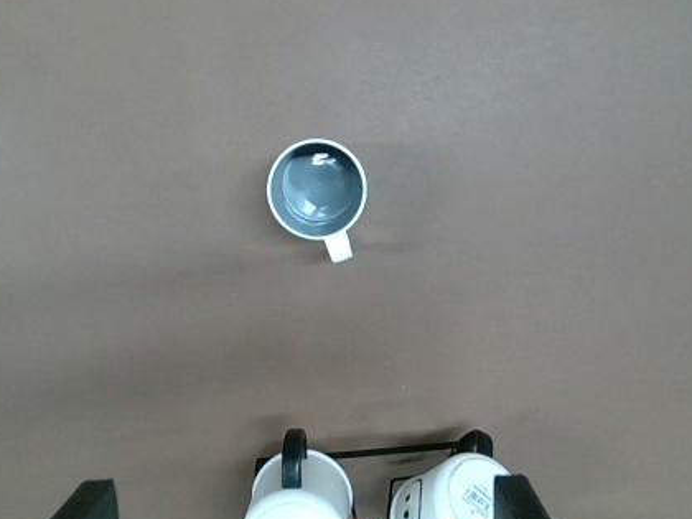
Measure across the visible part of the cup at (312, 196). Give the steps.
True size: about 8.7 cm
Opposite edges: (268, 185), (362, 209)
Size in the image = sqrt((362 - 268)^2 + (209 - 185)^2) = 97 px
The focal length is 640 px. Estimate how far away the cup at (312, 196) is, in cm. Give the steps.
Distance = focal length * true size / size in the image = 640 * 8.7 / 97 = 57.4 cm
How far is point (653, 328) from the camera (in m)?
0.638
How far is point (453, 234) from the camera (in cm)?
62.3
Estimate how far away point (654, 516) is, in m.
0.673
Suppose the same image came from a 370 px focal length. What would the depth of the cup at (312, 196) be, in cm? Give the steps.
Distance = focal length * true size / size in the image = 370 * 8.7 / 97 = 33.2 cm
